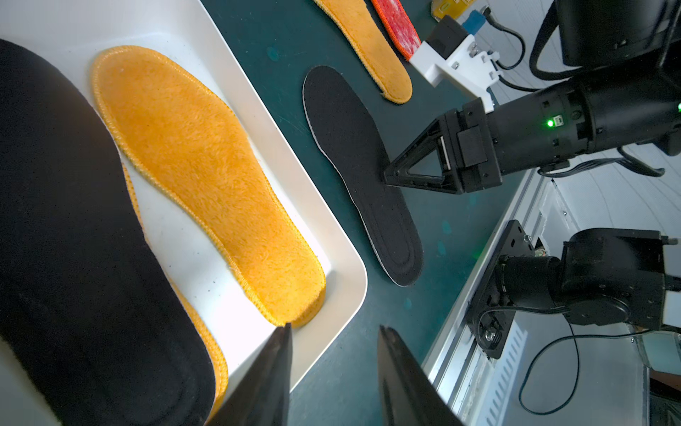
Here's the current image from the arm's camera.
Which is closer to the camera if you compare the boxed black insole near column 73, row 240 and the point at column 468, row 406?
the boxed black insole near column 73, row 240
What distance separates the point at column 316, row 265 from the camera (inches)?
~8.2 inches
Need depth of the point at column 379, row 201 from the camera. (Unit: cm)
~26.1 centimetres
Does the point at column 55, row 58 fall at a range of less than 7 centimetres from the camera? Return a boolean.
false
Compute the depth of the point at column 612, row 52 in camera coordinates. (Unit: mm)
~140 millimetres
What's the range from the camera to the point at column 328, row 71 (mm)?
~261 millimetres
